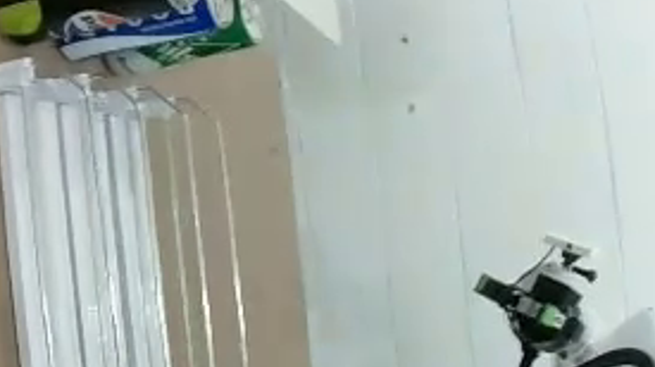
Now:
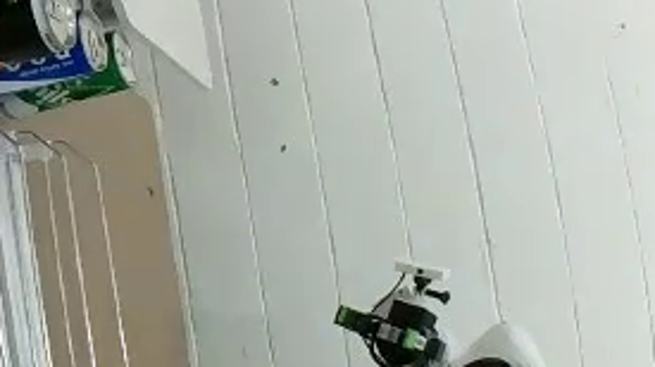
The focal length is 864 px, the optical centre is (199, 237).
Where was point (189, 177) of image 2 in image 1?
[315, 135]
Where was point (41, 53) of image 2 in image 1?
[163, 8]
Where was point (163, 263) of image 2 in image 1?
[285, 224]
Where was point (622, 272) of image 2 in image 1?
out of view
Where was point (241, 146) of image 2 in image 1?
[369, 105]
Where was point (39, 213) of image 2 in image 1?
[159, 172]
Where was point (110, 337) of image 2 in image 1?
[227, 302]
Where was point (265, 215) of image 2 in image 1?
[391, 177]
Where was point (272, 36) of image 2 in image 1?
out of view
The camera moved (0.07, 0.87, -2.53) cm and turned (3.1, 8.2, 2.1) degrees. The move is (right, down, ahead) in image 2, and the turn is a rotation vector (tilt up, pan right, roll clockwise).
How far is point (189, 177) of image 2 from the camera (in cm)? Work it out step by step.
In image 1: (315, 135)
Lens distortion: small
With the camera's turn undone = (315, 135) rotated by (-3.1, -8.2, -2.1) degrees = (187, 181)
Parallax in y = 181 - 177 = 4 px, too small to triangulate
Depth: about 220.4 cm
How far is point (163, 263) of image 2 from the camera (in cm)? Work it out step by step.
In image 1: (285, 224)
Lens distortion: small
With the camera's turn undone = (285, 224) rotated by (-3.1, -8.2, -2.1) degrees = (161, 270)
Parallax in y = 270 - 263 = 7 px, too small to triangulate
Depth: about 116.0 cm
